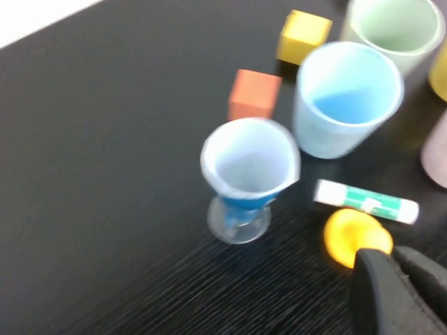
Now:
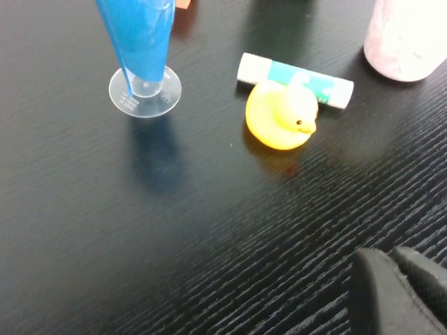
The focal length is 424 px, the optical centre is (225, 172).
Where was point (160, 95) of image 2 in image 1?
[253, 223]
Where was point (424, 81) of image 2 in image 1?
out of view
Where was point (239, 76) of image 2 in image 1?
[317, 198]
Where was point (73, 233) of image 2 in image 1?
out of view
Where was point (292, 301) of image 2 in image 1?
out of view
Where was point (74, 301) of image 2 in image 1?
out of view
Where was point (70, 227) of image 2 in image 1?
out of view
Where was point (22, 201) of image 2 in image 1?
out of view
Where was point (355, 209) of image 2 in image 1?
hidden
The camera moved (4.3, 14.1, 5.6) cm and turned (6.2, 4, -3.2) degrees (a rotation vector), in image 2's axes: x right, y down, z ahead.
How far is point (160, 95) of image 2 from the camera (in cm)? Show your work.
Same point in image 1: (253, 223)
Lens distortion: small
Corrected for the turn = (253, 223) rotated by (-6.2, -4, 3.2) degrees = (219, 271)
Disparity in y = 271 − 95 = 176 px
Pixels from centre = 271 − 172 = 99 px
Depth = (focal length × move down − pixels from centre × move ahead) / disparity = (424 × 14.1 − 99 × 5.6) / 176 = (5978.4 − 554.4) / 176 = 5424 / 176 = 30.8 cm
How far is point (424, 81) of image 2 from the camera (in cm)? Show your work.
Same point in image 1: out of view, so can't triangulate
Depth by eye ≈ 35.0 cm
